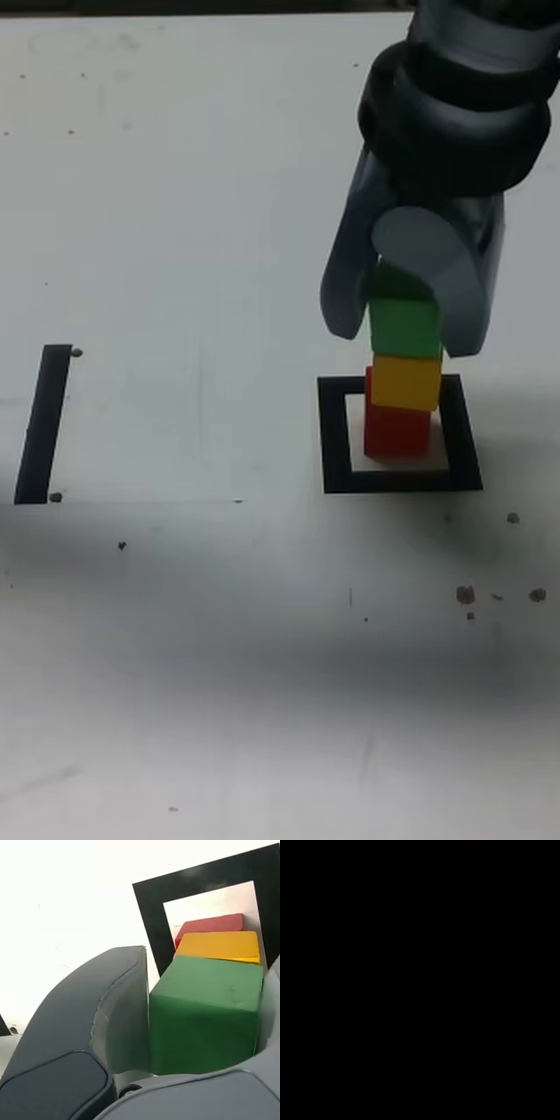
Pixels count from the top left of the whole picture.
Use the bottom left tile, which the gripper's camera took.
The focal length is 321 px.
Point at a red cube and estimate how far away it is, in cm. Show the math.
Pixel: (210, 926)
Edges: (176, 936), (244, 918)
Size in the image = √((244 − 176)² + (936 − 918)²) = 70 px
Actual size ≈ 4.6 cm
Distance = focal length × actual size ÷ size in the image = 321 × 4.6 ÷ 70 = 21.1 cm
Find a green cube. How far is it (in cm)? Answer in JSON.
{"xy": [206, 1014], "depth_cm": 10.9}
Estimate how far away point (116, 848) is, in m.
0.218
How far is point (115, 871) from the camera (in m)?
0.225
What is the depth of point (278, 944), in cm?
21.8
